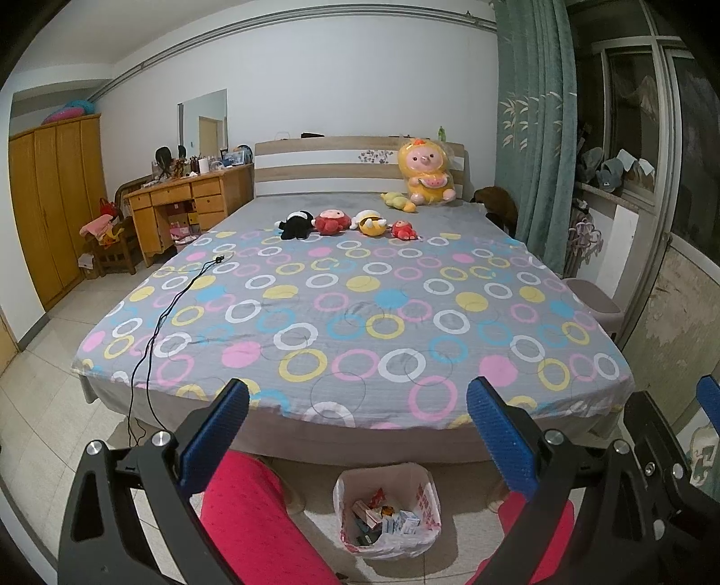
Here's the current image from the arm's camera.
### which is nearer, the bag at [388, 518] or the spot at [336, 216]
The bag at [388, 518], it seems.

### which is nearer, the spot at [399, 414] or the spot at [495, 92]
The spot at [399, 414], it seems.

### which is nearer, the spot at [322, 106] or the spot at [353, 361]
The spot at [353, 361], it seems.

### Please tell me the depth of the spot at [327, 134] as seen from the camera. No need to be exact.
The depth is 7 ft.

